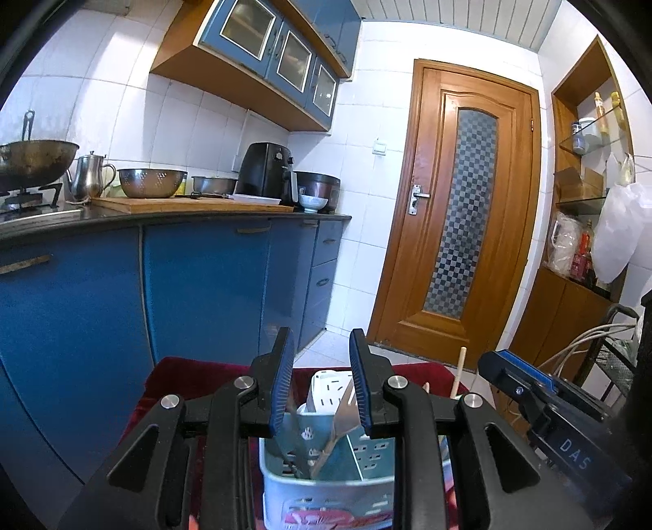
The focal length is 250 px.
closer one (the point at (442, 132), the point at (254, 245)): point at (254, 245)
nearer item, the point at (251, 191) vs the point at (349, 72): point at (251, 191)
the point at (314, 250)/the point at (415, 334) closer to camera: point at (314, 250)
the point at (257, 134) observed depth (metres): 1.29
